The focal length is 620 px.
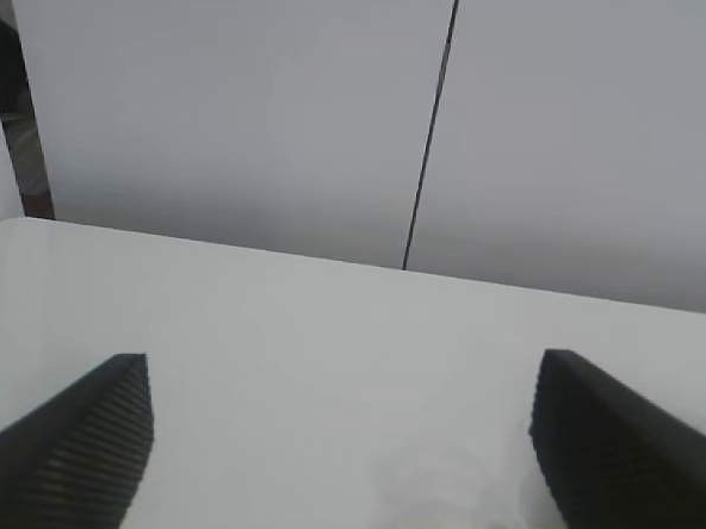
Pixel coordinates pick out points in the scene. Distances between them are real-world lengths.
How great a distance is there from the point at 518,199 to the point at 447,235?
82 millimetres

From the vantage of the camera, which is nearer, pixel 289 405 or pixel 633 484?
pixel 633 484

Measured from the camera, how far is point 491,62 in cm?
54.9

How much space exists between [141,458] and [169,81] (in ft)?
1.735

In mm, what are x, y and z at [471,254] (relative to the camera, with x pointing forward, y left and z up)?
(676, -130, 11)

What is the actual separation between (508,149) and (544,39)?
106 mm

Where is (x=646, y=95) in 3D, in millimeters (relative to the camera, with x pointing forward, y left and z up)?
(557, -265, 152)

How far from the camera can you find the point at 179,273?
0.553 meters

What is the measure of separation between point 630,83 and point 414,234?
0.819 feet

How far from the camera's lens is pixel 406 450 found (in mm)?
426

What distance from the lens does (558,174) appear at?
1.999ft

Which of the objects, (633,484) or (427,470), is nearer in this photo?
(633,484)

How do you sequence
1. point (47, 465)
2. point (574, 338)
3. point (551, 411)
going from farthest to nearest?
1. point (574, 338)
2. point (551, 411)
3. point (47, 465)

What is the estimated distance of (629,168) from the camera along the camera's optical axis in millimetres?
601

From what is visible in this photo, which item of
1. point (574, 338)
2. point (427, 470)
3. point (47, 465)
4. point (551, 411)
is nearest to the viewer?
point (47, 465)

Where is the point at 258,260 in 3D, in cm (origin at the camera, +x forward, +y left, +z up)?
(58.0, 8.9, 0.4)

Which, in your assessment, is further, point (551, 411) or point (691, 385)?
point (691, 385)

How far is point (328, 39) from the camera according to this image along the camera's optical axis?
550 millimetres

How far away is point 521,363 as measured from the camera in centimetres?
50.5

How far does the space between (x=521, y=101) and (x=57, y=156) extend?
467 mm

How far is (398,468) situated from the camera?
414mm

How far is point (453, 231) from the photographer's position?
2.163 feet

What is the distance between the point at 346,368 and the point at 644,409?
1.289 ft
